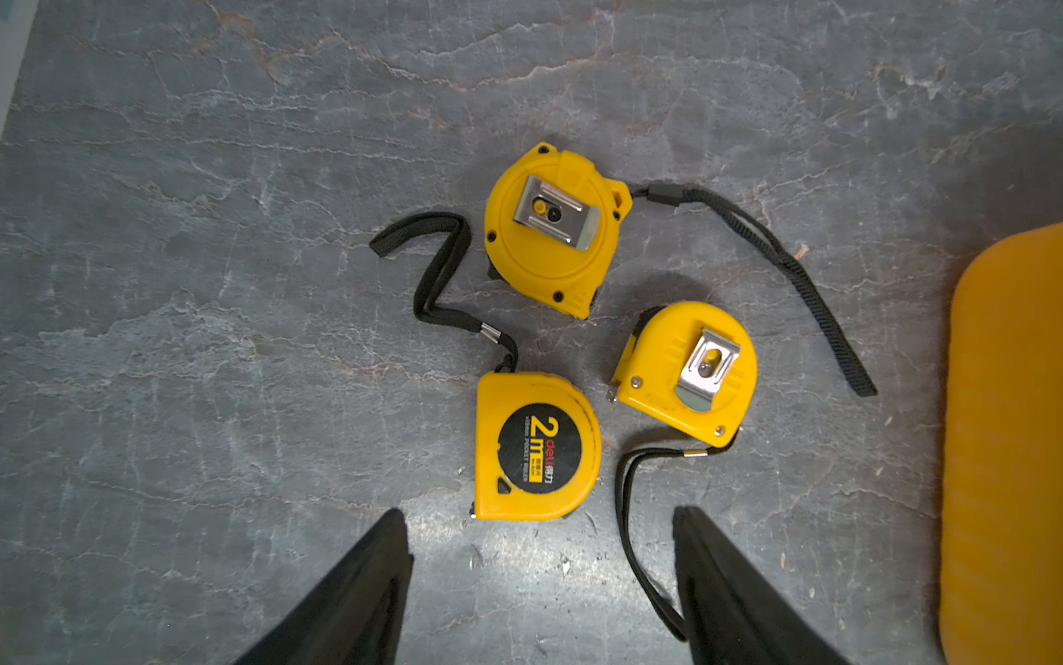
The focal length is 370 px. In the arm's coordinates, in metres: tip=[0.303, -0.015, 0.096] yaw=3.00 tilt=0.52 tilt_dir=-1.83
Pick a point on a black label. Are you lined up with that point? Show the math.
Black label: at (540, 446)
Where the gripper would land: (526, 458)
Error right in the picture ~ 0.007 m
Error up in the picture ~ 0.004 m
Picture right, in the arm's axes = (cos(yaw), sin(yaw)) = (cos(3.00), sin(3.00)) = (-0.990, 0.141)
Picture up, in the arm's axes = (-sin(yaw), cos(yaw)) = (-0.141, -0.990)
Move = error right * picture right + error up * picture up = 0.007 * (-0.990, 0.141) + 0.004 * (-0.141, -0.990) = (-0.007, -0.003) m
Target = tip + move = (0.303, -0.015) + (-0.007, -0.003) = (0.296, -0.018) m
Length of the move = sqrt((-0.007)**2 + (-0.003)**2) = 0.008 m
Lined up (within 0.02 m)? 0.008 < 0.02, so yes
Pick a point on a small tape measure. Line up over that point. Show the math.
Small tape measure: at (558, 209)
Where the gripper would land: (526, 458)
Error right in the picture ~ 0.014 m
Error up in the picture ~ 0.097 m
Picture right, in the arm's axes = (cos(yaw), sin(yaw)) = (cos(3.00), sin(3.00)) = (-0.990, 0.141)
Picture up, in the arm's axes = (-sin(yaw), cos(yaw)) = (-0.141, -0.990)
Move = error right * picture right + error up * picture up = 0.014 * (-0.990, 0.141) + 0.097 * (-0.141, -0.990) = (-0.028, -0.094) m
Target = tip + move = (0.303, -0.015) + (-0.028, -0.094) = (0.275, -0.109) m
Length of the move = sqrt((-0.028)**2 + (-0.094)**2) = 0.098 m
Already lined up (within 0.02 m)? 0.098 >= 0.02, so no
